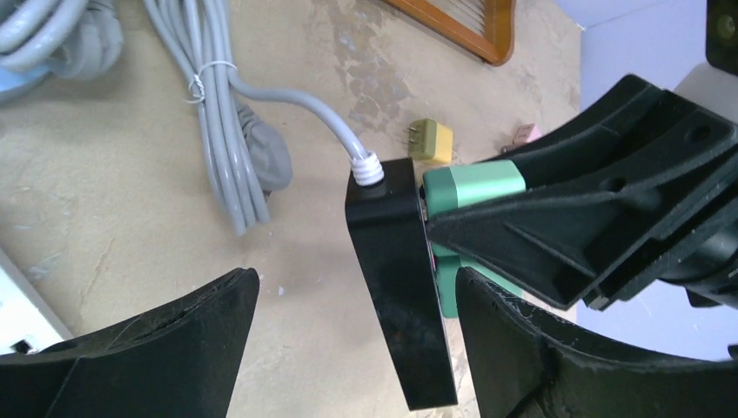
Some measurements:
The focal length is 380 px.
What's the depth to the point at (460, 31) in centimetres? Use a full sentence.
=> The distance from the camera to the point at (460, 31) is 43.0cm.
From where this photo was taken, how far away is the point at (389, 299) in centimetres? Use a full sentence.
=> The image puts the point at (389, 299) at a depth of 17.6cm.
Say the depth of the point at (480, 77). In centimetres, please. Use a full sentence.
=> The depth of the point at (480, 77) is 49.8cm.
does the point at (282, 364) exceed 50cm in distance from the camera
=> nope
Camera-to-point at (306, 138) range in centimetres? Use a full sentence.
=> The depth of the point at (306, 138) is 32.1cm.
